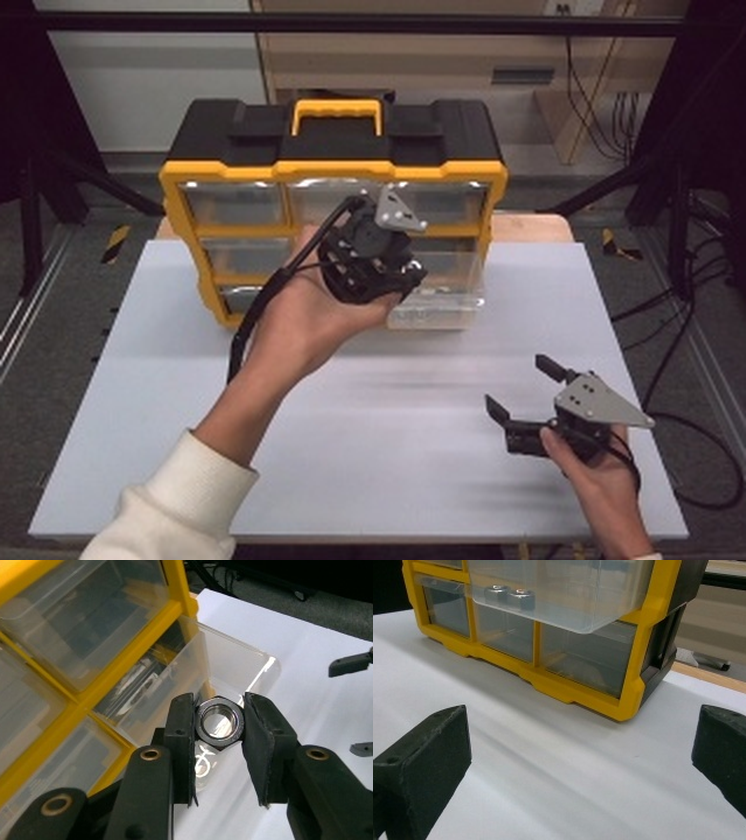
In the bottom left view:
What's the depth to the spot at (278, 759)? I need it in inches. around 2.9 in
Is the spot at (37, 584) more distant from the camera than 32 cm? nope
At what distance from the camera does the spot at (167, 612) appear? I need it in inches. around 8.6 in
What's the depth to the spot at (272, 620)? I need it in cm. around 46.9 cm
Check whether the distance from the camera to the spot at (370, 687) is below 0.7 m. yep
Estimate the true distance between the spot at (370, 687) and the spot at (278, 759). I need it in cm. around 38.5 cm
